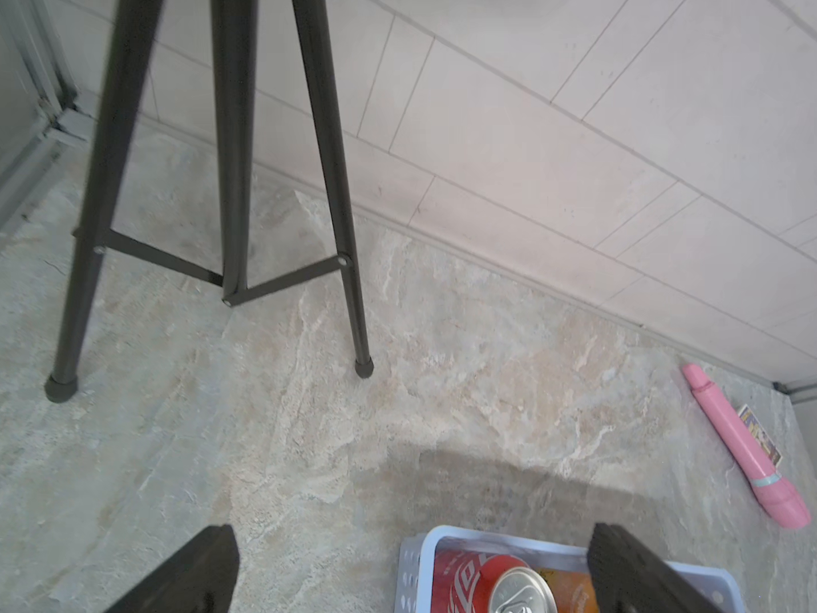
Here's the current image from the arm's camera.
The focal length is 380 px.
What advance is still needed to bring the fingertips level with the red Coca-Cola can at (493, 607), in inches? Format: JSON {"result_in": 2.9}
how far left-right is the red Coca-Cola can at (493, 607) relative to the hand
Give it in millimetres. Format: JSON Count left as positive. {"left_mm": -49}
